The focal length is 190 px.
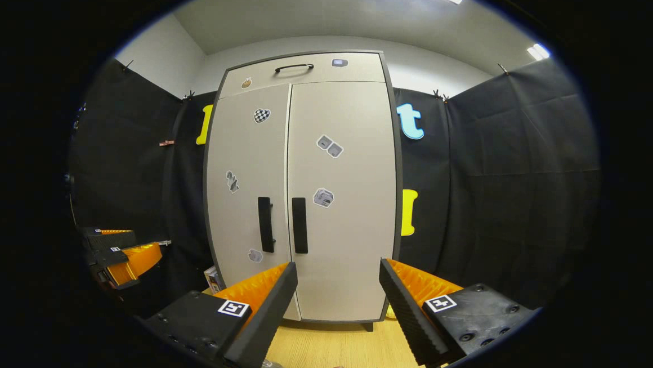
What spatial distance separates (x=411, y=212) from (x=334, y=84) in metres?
0.922

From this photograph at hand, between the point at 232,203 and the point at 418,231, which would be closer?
the point at 232,203

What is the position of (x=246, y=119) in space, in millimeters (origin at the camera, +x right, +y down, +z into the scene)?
(-216, -193, 422)

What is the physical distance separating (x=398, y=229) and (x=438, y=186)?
0.837 meters

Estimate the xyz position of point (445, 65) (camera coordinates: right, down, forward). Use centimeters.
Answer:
(142.3, -162.7, 136.2)

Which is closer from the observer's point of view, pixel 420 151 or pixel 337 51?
pixel 337 51

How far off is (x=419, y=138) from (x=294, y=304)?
116.8 cm

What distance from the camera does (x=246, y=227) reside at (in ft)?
1.356

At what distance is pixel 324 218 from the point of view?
401mm

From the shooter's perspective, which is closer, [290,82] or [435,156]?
[290,82]

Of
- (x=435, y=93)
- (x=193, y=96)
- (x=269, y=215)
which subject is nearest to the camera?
(x=269, y=215)

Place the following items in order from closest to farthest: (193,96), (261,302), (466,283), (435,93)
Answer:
(261,302), (466,283), (193,96), (435,93)

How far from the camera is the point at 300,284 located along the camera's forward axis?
15.86 inches

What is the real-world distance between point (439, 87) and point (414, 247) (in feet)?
5.031

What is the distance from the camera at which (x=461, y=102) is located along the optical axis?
0.877 m

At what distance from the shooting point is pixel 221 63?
3.334ft

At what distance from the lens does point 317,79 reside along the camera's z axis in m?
0.420

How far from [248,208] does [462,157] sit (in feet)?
3.931

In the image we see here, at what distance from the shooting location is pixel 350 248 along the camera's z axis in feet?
1.300

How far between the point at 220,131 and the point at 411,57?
1989 millimetres

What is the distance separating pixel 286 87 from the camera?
16.60 inches

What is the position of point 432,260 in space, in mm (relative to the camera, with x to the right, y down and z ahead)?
(728, 602, 995)

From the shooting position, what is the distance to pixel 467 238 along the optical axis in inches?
31.67
